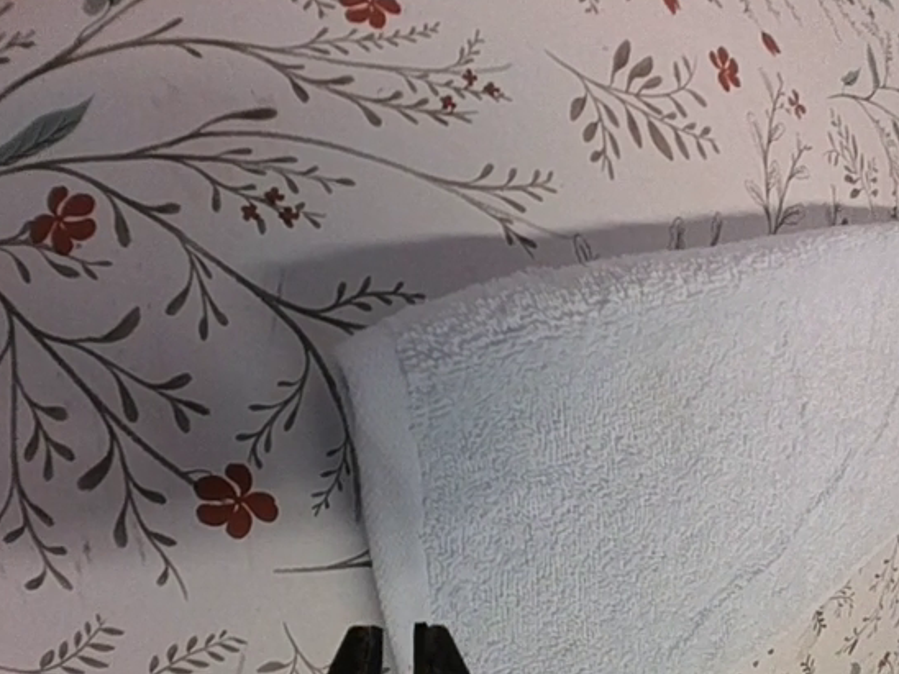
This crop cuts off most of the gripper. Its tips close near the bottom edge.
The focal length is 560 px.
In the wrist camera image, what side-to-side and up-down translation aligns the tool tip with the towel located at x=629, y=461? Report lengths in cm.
right: 6.3 cm / up: 0.2 cm
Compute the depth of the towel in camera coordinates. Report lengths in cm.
14.3 cm
